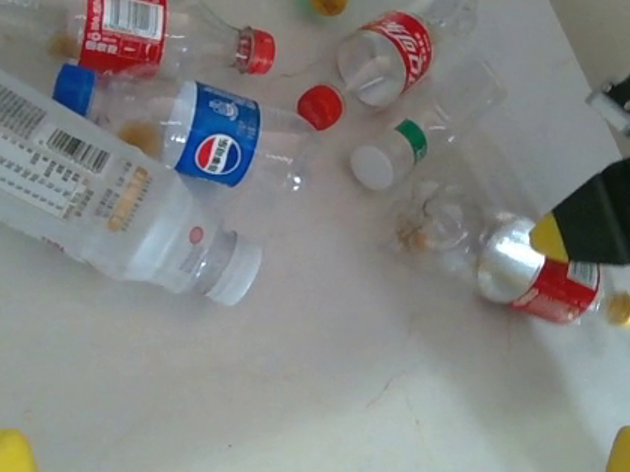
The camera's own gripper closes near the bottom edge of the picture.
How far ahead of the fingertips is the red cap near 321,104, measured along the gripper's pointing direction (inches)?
Still 13.6 inches.
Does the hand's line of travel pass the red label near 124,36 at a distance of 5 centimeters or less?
no
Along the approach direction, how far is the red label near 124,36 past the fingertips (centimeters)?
I'd say 28.2 centimeters.
